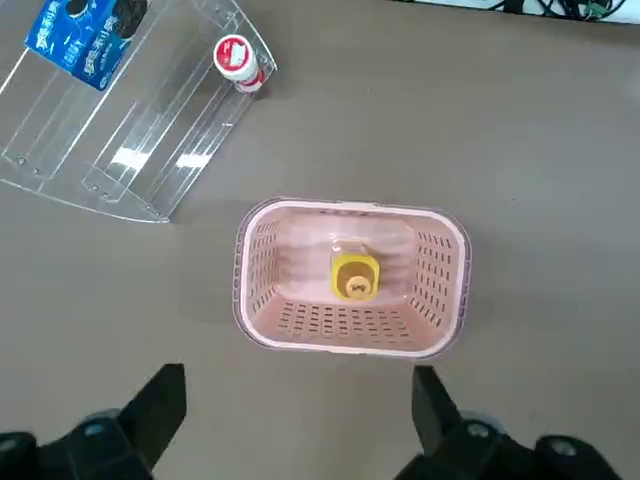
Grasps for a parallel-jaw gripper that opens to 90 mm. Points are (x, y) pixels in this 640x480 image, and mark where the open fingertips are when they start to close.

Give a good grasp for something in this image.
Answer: [[215, 77], [260, 49]]

